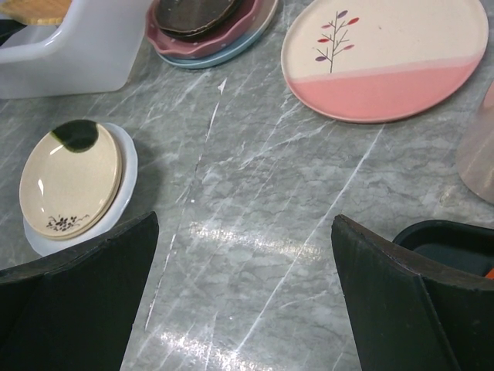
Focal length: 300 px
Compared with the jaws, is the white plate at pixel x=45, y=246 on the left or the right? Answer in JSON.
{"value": "left"}
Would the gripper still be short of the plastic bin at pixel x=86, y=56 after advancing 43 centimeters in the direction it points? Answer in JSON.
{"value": false}
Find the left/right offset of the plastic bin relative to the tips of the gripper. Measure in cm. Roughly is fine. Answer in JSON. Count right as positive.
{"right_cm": -22}
